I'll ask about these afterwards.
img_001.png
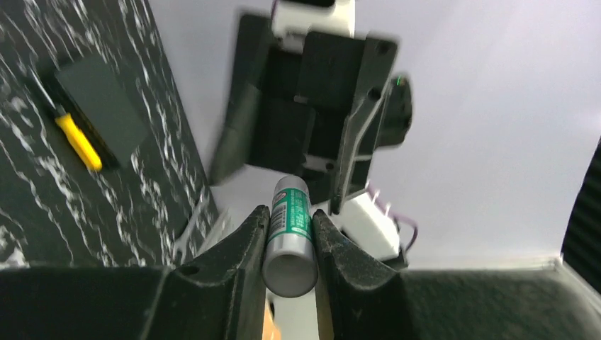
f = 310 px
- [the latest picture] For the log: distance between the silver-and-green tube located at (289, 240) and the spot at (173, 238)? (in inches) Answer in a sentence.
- It's about 23.4 inches.
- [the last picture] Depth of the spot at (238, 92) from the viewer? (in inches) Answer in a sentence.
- It's about 6.7 inches away.
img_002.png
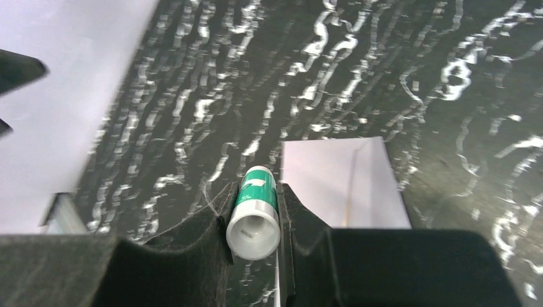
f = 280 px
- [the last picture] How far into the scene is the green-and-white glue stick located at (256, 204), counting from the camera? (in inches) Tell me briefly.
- Roughly 4.4 inches from the viewpoint.
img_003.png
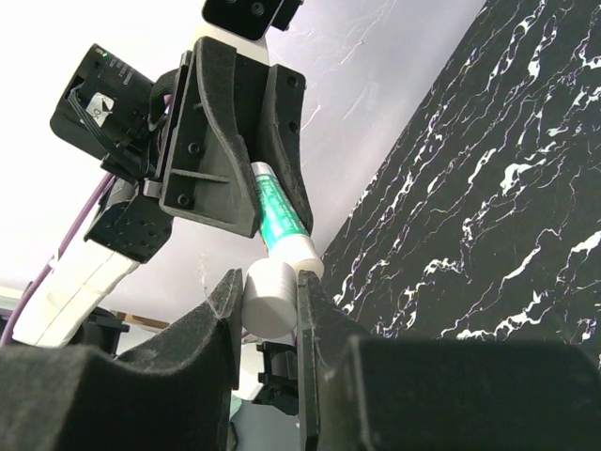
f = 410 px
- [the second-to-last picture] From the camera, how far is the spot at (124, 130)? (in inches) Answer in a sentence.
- The spot at (124, 130) sits about 22.2 inches away.
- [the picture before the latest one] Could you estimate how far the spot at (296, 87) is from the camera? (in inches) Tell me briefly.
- Maybe 14.7 inches.
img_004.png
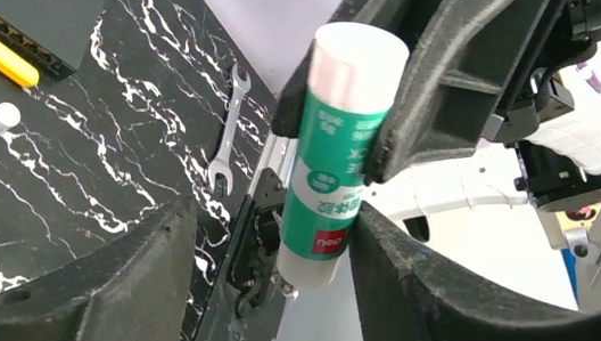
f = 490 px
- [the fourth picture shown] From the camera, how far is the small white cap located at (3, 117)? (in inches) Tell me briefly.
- Around 15.2 inches.
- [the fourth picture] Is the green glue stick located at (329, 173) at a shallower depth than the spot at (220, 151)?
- yes
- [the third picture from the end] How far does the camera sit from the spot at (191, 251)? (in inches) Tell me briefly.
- Estimated at 2.4 inches.
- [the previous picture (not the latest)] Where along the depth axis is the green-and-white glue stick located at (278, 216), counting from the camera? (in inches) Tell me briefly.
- Somewhere near 6.9 inches.
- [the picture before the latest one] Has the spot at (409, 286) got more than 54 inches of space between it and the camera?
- no
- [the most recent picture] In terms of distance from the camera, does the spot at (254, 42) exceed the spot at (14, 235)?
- yes
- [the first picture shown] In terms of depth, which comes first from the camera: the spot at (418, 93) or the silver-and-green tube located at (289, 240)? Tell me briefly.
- Going with the silver-and-green tube located at (289, 240).
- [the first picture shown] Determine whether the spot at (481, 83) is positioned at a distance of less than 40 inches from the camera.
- yes
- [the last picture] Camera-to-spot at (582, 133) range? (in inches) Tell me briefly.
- 15.8 inches or so.
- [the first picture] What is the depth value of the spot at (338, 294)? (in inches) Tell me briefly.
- Roughly 2.5 inches.
